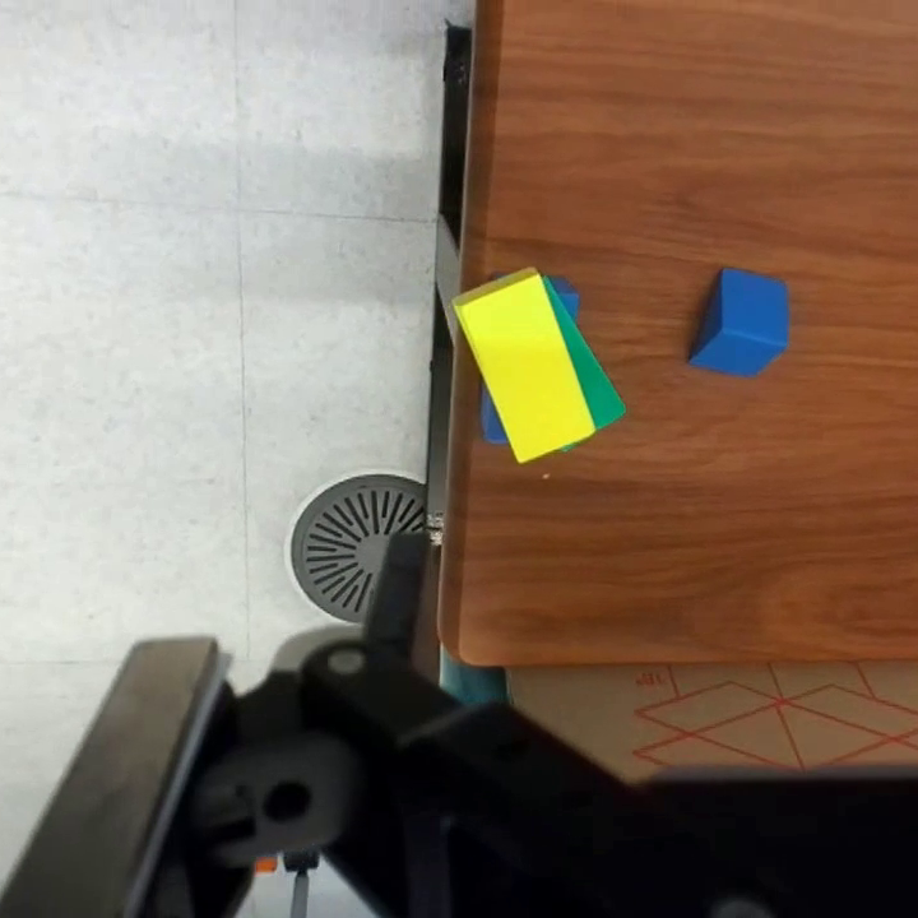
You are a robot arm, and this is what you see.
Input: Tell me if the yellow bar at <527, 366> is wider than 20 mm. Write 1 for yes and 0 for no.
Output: 1
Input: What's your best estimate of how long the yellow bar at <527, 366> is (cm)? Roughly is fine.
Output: Approx. 6 cm.
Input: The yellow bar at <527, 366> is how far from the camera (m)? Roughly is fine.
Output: Approx. 0.31 m.
